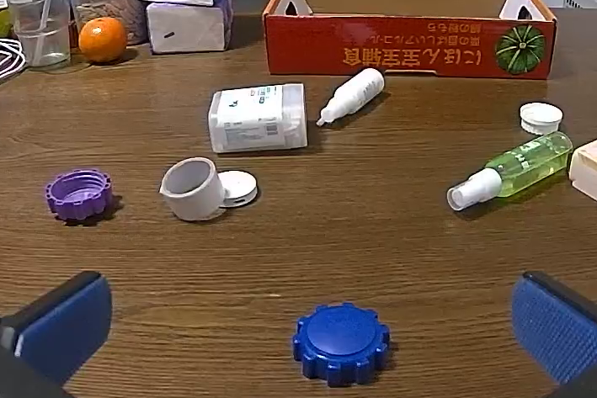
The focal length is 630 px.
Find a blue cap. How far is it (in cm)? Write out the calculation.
Pixel: (341, 343)
Opposite edges: (292, 344), (390, 344)
Size in pixels = 390 - 292 = 98 px
Physical size ≈ 5.4 cm
Depth = focal length * physical size / size in pixels = 630 * 5.4 / 98 = 34.7 cm
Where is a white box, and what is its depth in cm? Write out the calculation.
Pixel: (257, 116)
Opposite edges: (208, 123), (306, 116)
Size in pixels = sqrt((306 - 208)^2 + (123 - 116)^2) = 98 px
Physical size ≈ 8.4 cm
Depth = focal length * physical size / size in pixels = 630 * 8.4 / 98 = 54.0 cm
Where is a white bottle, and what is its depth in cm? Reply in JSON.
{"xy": [350, 95], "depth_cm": 61.1}
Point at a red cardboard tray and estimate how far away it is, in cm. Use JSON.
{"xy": [409, 40], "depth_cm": 69.0}
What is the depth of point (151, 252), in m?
0.432
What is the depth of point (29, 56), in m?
0.769
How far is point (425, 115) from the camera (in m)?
0.619
